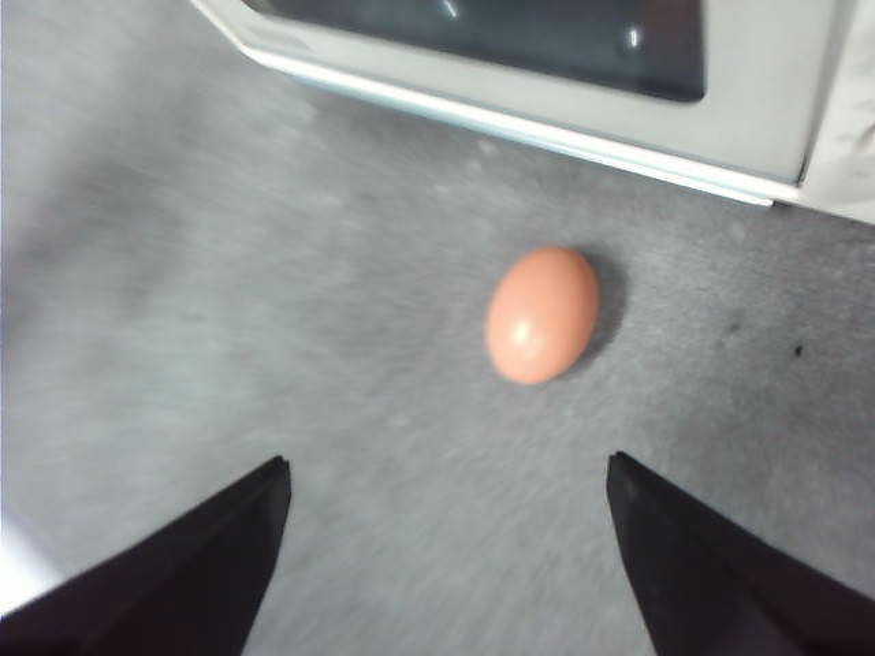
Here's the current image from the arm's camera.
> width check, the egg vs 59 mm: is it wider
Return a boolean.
False
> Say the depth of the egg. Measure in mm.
243
